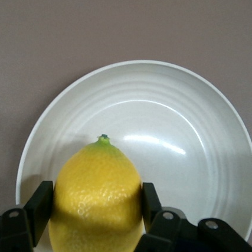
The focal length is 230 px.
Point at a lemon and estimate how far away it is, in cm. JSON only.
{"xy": [97, 199], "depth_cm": 12.9}
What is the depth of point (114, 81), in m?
0.181
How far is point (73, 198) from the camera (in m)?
0.132
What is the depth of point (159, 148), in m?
0.197
